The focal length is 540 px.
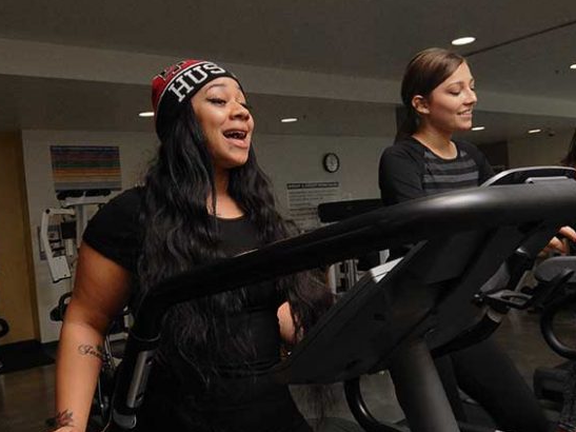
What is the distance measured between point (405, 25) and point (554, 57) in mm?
2406

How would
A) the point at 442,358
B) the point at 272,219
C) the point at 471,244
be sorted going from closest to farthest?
1. the point at 471,244
2. the point at 272,219
3. the point at 442,358

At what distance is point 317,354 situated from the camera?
624 mm

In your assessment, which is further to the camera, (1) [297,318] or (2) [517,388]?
(2) [517,388]

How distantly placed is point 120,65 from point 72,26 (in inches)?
26.0

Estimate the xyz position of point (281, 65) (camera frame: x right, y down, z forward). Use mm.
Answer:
(-67, -1457, 5327)

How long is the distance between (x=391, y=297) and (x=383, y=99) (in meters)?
6.08

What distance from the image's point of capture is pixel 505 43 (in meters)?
5.32

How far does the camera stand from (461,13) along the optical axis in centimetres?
440

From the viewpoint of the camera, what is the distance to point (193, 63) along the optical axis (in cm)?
123

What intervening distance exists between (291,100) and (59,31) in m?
2.54

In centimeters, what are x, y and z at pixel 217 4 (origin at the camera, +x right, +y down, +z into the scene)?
(-48, -143, 370)

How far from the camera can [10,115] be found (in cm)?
537

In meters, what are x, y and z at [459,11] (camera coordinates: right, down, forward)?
(1.33, -1.60, 4.35)

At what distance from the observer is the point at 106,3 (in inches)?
138

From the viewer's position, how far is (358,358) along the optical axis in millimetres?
668

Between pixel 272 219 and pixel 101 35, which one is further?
pixel 101 35

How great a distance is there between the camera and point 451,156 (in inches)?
72.8

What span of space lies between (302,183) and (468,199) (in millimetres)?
8064

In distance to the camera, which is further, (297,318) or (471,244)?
(297,318)

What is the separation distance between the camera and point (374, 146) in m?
9.37

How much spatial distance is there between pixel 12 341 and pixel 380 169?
6.13 meters

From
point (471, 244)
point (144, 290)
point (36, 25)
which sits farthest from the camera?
point (36, 25)
